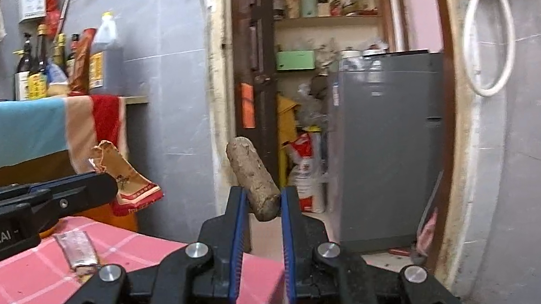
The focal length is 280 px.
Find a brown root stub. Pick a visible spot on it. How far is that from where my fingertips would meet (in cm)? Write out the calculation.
Where the fingertips would meet: at (263, 202), depth: about 12.9 cm
Brown root stub: at (262, 193), depth: about 10.9 cm
Forward = object depth - fingertip depth = 10.9 - 12.9 = -2.0 cm
Right of the fingertips: about -0.1 cm
Down from the fingertips: about -1.0 cm
Total distance = sqrt(forward^2 + right^2 + down^2) = sqrt((-2.0)^2 + (-0.1)^2 + (-1.0)^2) = 2.2 cm
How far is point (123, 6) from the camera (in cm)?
78.2
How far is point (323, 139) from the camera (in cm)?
164.5
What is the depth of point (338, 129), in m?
1.142
